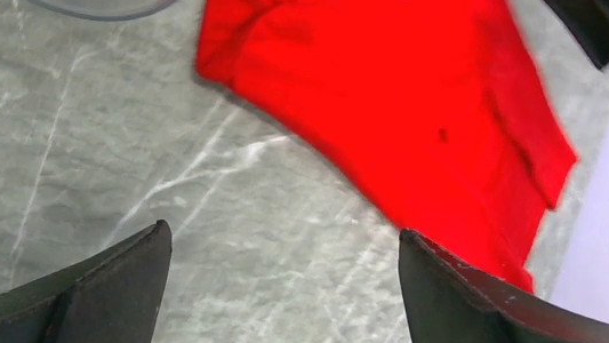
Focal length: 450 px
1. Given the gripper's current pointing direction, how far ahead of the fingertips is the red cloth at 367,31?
Approx. 20.1 cm
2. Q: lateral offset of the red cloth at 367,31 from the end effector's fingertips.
Right: 5.0 cm
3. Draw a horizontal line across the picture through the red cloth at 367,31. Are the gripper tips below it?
Yes
